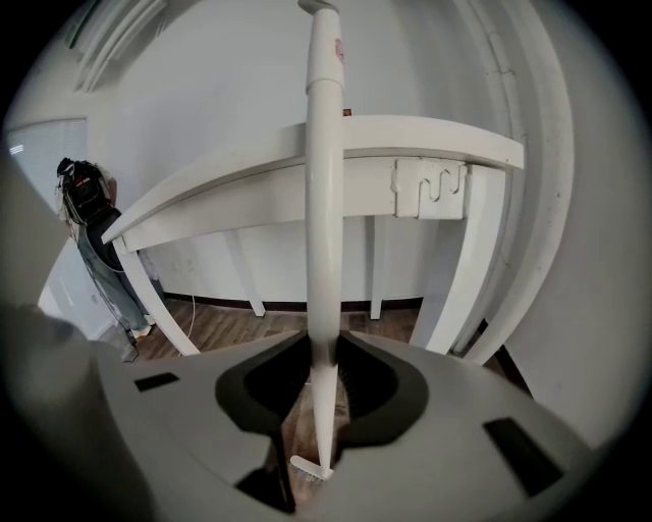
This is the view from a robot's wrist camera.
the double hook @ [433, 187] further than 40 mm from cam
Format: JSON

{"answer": true}

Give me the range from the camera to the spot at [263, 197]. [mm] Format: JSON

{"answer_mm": 128}

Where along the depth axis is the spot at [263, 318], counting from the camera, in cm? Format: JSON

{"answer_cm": 92}

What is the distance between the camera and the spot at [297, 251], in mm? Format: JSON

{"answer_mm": 767}

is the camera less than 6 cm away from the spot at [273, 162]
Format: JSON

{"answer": false}

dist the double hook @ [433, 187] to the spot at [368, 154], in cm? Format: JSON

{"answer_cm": 6}

